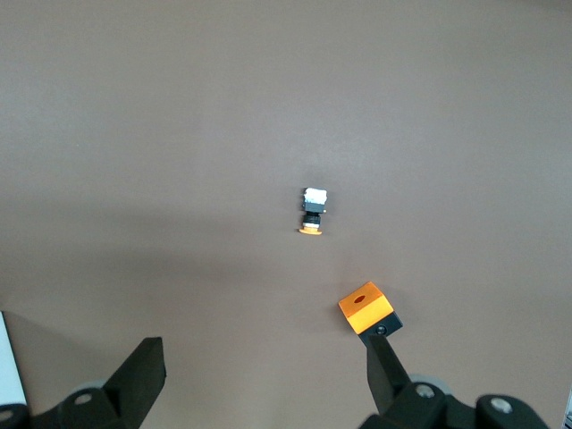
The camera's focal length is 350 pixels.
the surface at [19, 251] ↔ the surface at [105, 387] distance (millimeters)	616
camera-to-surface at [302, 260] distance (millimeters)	616
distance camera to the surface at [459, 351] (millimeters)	655
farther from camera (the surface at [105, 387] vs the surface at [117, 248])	surface at [117, 248]
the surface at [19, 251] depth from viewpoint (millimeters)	584
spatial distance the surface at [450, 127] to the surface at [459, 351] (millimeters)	420
